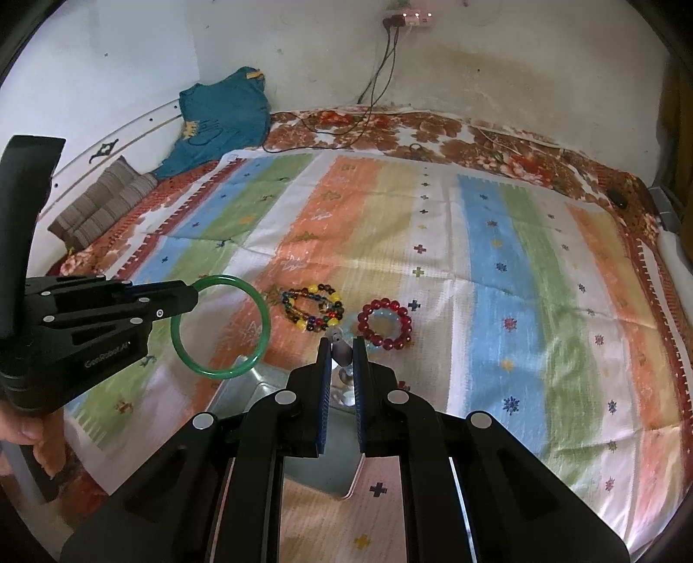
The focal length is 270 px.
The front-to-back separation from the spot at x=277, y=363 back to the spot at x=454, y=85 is 38 centimetres.
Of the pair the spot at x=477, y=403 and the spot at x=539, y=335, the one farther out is the spot at x=539, y=335.
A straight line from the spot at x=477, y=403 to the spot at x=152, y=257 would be 60 centimetres long.
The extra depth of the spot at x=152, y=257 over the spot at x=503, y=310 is 12 centimetres.
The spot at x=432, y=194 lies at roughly 53 centimetres from the camera.
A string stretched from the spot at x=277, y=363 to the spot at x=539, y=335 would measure 35 centimetres.
